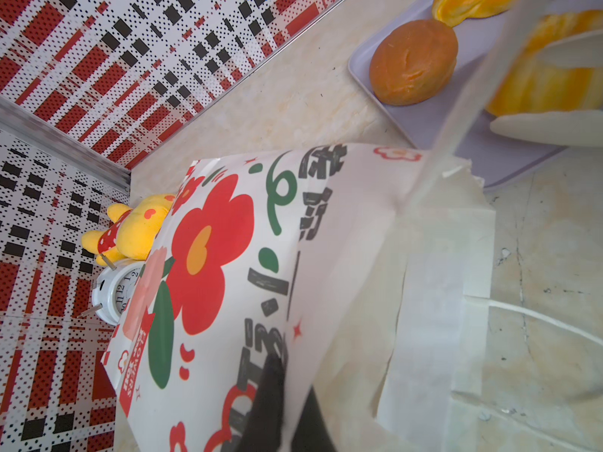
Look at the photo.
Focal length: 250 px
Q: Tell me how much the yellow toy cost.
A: I can't tell the toy's price from the photo.
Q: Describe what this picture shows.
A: A white paper bag printed with red flowers lies on a pale marbled table in front of the camera, with a yellow toy and a small white round object behind it and a tray of bread-like items at the upper right.
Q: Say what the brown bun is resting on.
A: The brown bun is on a pale purple tray.
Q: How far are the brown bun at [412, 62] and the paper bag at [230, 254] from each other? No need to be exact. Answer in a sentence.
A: Going straight from the brown bun at [412, 62] to the paper bag at [230, 254] covers 11 in.
